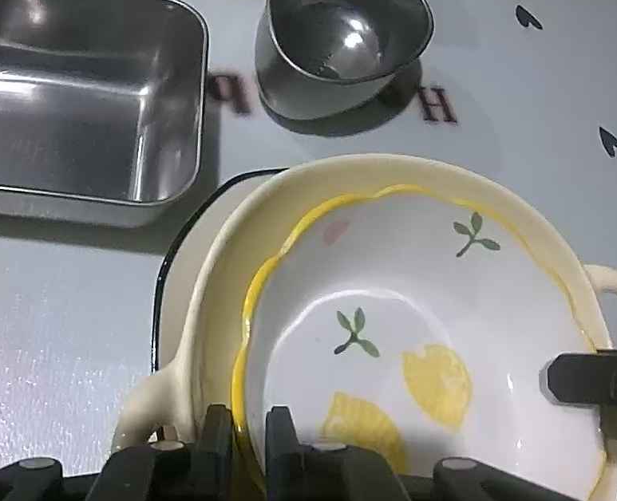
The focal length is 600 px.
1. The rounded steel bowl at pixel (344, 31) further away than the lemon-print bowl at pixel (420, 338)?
yes
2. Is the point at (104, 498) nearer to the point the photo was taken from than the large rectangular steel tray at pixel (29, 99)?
yes
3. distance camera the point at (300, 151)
Relative to the camera, the point at (300, 151) sits at a depth of 11.4 inches.
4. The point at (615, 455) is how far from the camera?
The camera is separated from the point at (615, 455) by 7.7 inches.
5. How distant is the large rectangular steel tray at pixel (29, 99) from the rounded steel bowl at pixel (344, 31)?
The Euclidean distance from the rounded steel bowl at pixel (344, 31) to the large rectangular steel tray at pixel (29, 99) measures 7.0 inches.
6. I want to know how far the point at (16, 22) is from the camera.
The distance from the camera to the point at (16, 22) comes out to 9.1 inches.
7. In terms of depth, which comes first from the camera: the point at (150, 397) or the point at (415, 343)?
Of the point at (150, 397) and the point at (415, 343), nearest the camera position is the point at (150, 397).
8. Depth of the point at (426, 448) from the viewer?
From the look of it, the point at (426, 448) is 8.0 inches from the camera.
